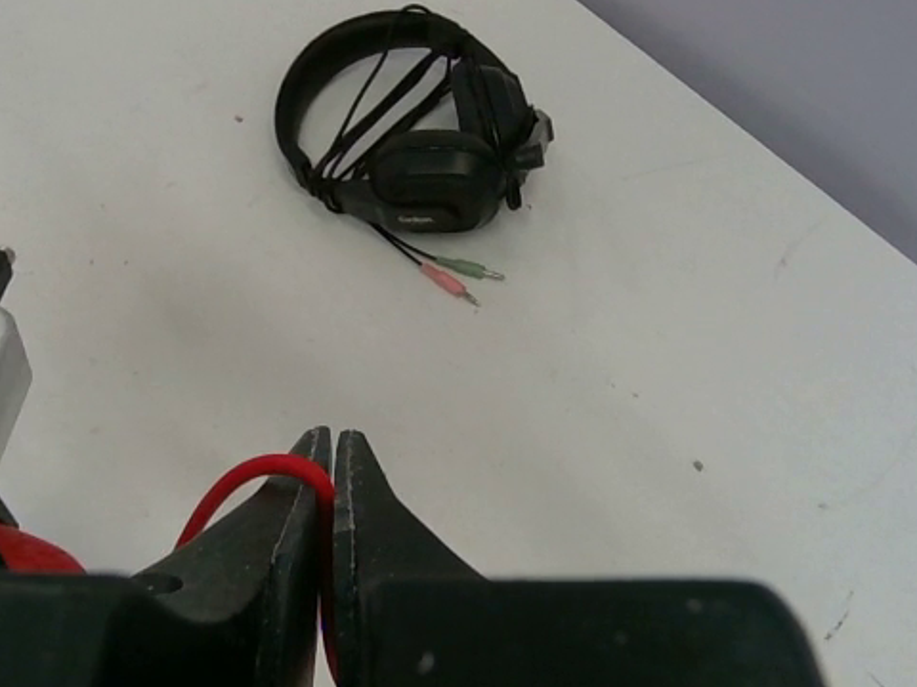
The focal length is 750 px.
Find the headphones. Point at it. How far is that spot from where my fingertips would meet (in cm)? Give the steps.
Where the fingertips would meet: pixel (333, 449), depth ≈ 14.9 cm
Headphones: pixel (423, 178), depth ≈ 46.6 cm
Ahead = object depth - fingertip depth = 46.6 - 14.9 = 31.7 cm
Right of the fingertips ≈ 4.2 cm
Down from the fingertips ≈ -13.3 cm
Total distance = √(ahead² + right² + down²) = √(31.7² + 4.2² + (-13.3)²) = 34.6 cm
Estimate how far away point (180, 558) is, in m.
0.08
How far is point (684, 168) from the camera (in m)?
0.54
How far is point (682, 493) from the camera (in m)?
0.45
